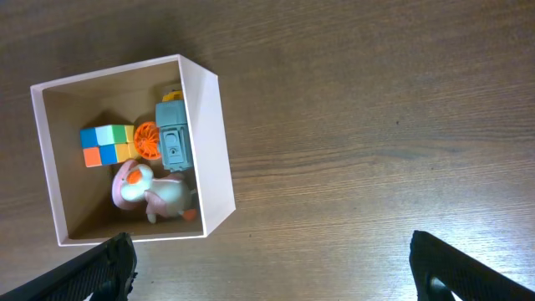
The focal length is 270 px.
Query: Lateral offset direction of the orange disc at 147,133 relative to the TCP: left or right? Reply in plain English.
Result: The side of the gripper that the orange disc at 147,133 is on is the left.
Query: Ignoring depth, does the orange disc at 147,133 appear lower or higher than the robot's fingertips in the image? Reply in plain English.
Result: In the image, the orange disc at 147,133 appears higher than the robot's fingertips.
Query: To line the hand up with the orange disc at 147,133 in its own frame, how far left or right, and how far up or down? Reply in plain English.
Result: The in-plane displacement from the gripper axis to the orange disc at 147,133 amounts to 160 millimeters left and 59 millimeters down.
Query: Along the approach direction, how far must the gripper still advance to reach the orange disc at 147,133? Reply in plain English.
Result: For the fingertips to be even with the orange disc at 147,133, the arm must advance 267 millimeters.
